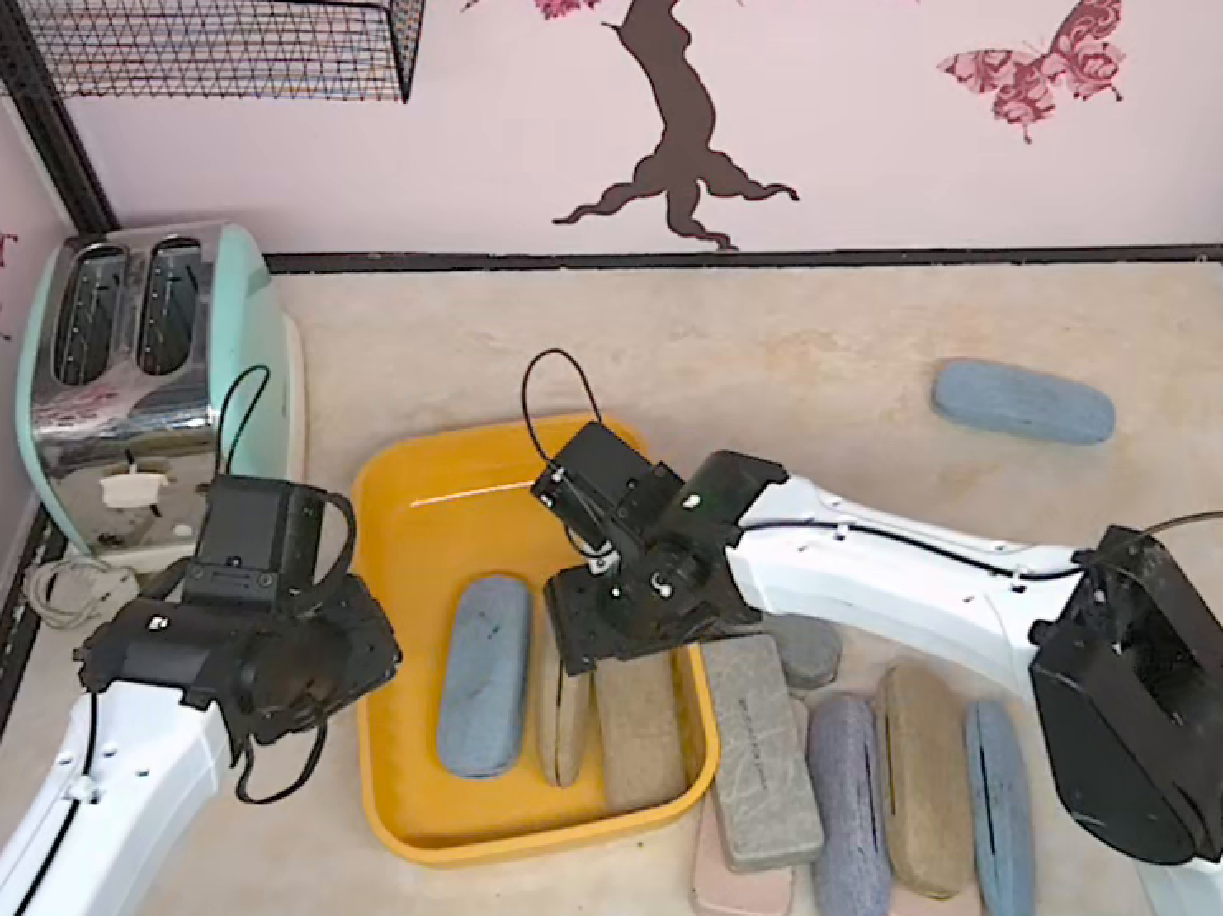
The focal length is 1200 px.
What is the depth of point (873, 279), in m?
1.234
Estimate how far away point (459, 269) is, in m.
1.255
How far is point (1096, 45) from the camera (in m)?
1.121
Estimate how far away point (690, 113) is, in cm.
116.3
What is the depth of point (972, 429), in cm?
109.3
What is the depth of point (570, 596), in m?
0.806
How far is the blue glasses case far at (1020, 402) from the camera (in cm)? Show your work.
Opposite edges: (930, 379), (1111, 424)
Real span ~ 16.3 cm
Span in pixels = sqrt((1111 - 930)**2 + (424 - 379)**2) = 187 px
Distance from the camera = focal length * real span / span in pixels = 1200 * 16.3 / 187 = 104.6 cm
